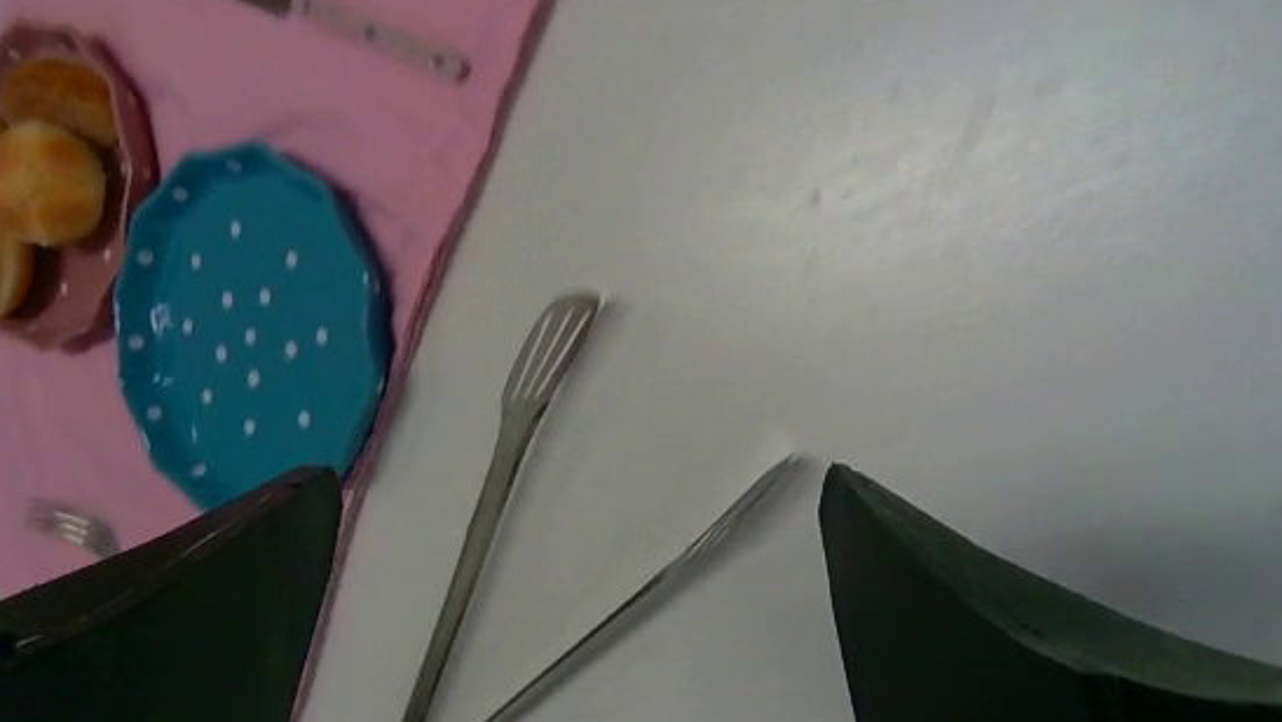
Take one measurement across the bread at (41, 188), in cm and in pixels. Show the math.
Actual size ≈ 6.6 cm
Endpoints: (28, 243), (57, 127)
Size in pixels = √((57 − 28)² + (243 − 127)²) = 120 px
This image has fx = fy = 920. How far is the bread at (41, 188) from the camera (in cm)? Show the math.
Distance from the camera = focal length × actual size / size in pixels = 920 × 6.6 / 120 = 50.6 cm
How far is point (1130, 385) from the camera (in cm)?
29.7
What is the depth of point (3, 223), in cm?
50.9
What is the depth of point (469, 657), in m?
0.440
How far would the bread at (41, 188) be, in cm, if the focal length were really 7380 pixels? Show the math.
Distance from the camera = focal length × actual size / size in pixels = 7380 × 6.6 / 120 = 405.9 cm
